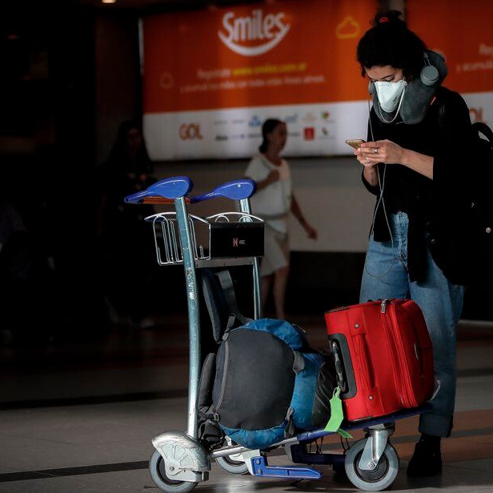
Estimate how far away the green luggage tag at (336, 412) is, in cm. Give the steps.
Edge pixels: (336, 386), (349, 438)
Real size: about 17.7 cm
Size in pixels = sqrt((349 - 336)^2 + (438 - 386)^2) = 54 px
Focal length: about 2180 px
Depth = focal length * real size / size in pixels = 2180 * 17.7 / 54 = 714.6 cm
